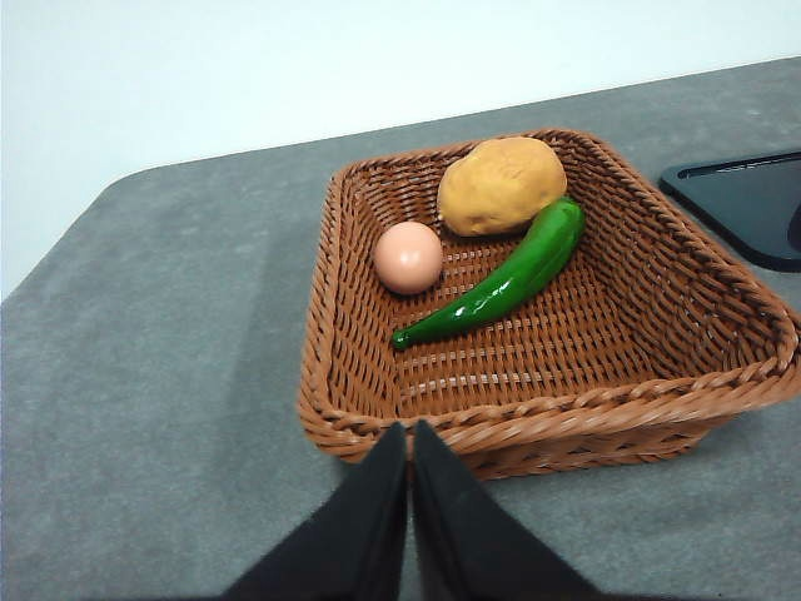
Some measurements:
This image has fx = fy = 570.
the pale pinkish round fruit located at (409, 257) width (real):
0.042 m
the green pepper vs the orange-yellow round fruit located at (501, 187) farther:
The orange-yellow round fruit
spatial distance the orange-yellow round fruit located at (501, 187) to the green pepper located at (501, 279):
0.080 m
